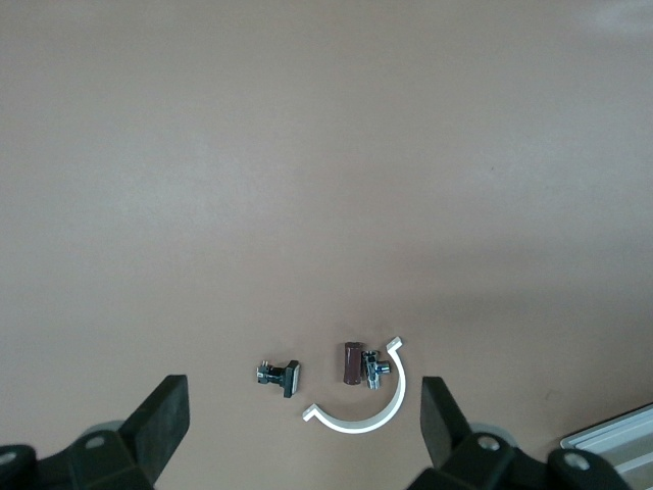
Query: What's the z-distance of the spot at (618, 94) from the camera in millimeters? Number only.
Result: 610
Query: I'm checking: the spot at (576, 184) further than 420 mm from the camera? Reply YES or NO.
Result: YES
Query: The spot at (487, 361) is how far from the camera in millimeters? Number only.
Result: 643
Query: What's the z-distance of the spot at (18, 96) from the camera in millimeters? Number only.
Result: 600
Query: The spot at (618, 94) to the spot at (487, 361), how far in millimeters? Number only.
Result: 467
Query: Can you estimate how far the spot at (576, 184) is from the spot at (402, 223) in millimeters? Number only.
Result: 283
Query: Give an estimate of the distance between the spot at (346, 326) and the spot at (572, 209). Give it in millimeters. Number only.
Result: 405
